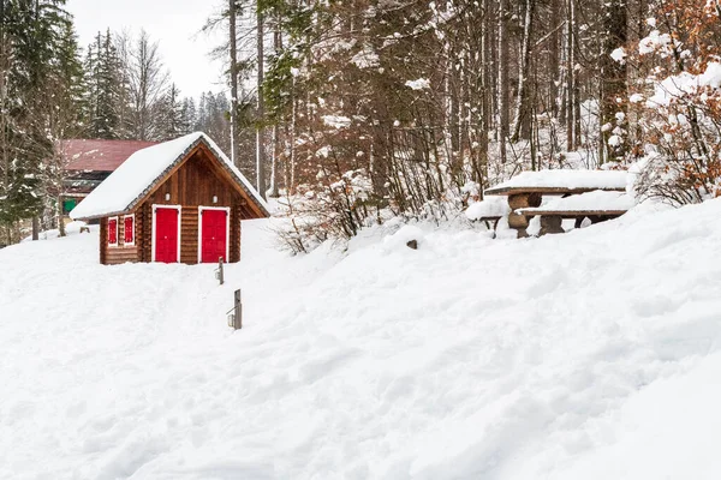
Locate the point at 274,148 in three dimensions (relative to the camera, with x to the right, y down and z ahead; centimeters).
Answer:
(-386, -413, 2631)

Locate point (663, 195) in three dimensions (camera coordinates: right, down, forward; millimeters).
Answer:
(3418, -508, 6602)

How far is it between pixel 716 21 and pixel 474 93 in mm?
3986

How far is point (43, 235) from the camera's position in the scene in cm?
3003

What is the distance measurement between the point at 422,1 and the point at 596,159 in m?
5.54

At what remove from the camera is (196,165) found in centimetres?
2009

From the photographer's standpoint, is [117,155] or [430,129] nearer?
[430,129]

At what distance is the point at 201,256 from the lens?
20.1 meters

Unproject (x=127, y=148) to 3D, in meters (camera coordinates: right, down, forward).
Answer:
(-15.09, -5.97, 38.03)

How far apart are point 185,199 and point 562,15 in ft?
47.7

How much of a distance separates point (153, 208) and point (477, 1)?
13.1 m

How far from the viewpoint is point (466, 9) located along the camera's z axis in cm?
1045

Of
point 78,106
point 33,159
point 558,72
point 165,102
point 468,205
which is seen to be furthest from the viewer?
point 165,102

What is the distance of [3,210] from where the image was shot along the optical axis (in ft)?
87.6

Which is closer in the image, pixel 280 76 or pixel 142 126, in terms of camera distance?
pixel 280 76

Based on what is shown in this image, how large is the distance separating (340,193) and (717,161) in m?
7.34

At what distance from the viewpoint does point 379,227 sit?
11.6 m

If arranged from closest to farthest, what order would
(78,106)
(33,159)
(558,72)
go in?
(558,72) < (33,159) < (78,106)

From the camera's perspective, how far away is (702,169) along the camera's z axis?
6527mm

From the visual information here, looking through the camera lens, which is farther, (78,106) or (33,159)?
(78,106)

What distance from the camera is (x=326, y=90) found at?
568 inches

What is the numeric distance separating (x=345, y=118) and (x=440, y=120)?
237 centimetres

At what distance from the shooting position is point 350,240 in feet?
39.9
